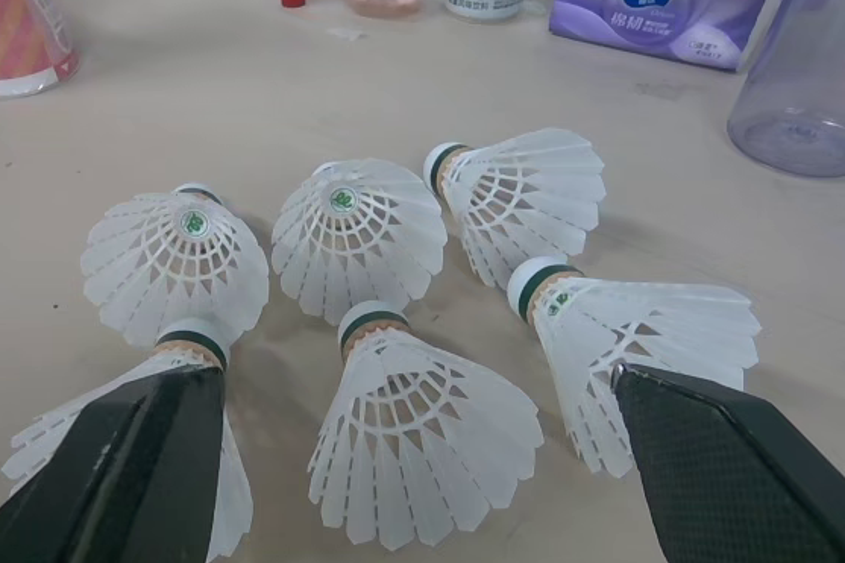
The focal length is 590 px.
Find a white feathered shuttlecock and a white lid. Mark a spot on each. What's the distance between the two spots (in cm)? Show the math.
White feathered shuttlecock: at (593, 325), depth: about 18.0 cm
White lid: at (527, 272), depth: about 21.3 cm
Difference in the image plane: about 2.2 cm
Depth difference = 21.3 - 18.0 = 3.3 cm
Distance = sqrt(difference in the image plane^2 + depth difference^2) = sqrt(2.2^2 + 3.3^2) = 4.0 cm
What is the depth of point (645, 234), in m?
0.26
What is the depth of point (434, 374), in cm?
16.7
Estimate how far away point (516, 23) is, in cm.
42.9
